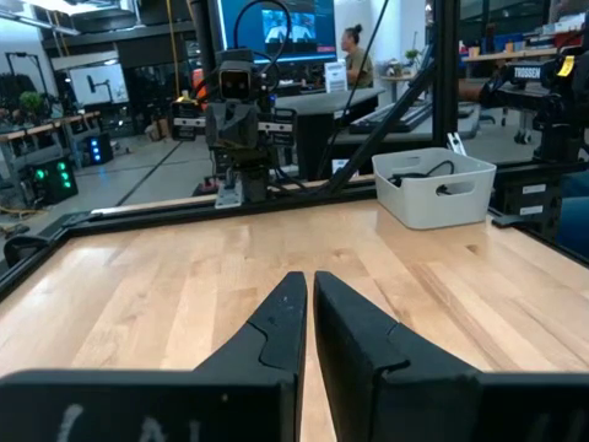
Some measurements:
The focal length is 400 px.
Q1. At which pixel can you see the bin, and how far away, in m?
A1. (433, 198), 0.6 meters

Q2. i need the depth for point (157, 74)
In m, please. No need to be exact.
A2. 4.9

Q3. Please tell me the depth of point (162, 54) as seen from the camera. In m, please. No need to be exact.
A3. 4.9

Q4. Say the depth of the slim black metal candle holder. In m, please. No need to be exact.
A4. not visible

